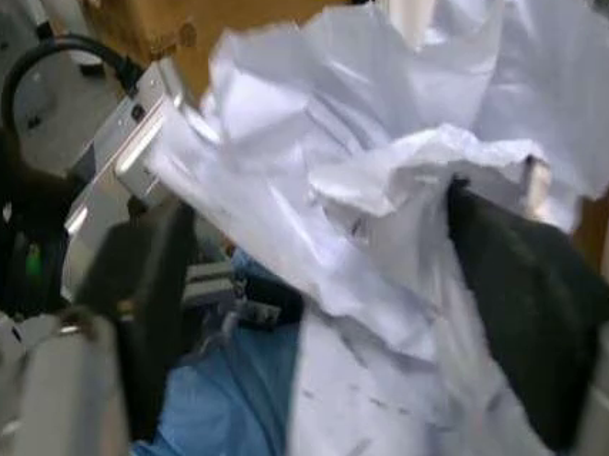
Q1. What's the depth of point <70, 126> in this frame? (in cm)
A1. About 113.4 cm from the camera.

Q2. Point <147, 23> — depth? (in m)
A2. Looks like 0.577 m.

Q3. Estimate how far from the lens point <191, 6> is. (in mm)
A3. Point <191, 6> sits about 601 mm away.

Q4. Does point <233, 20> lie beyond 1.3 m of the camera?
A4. No.

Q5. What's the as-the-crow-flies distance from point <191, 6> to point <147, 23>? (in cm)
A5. About 6.2 cm.

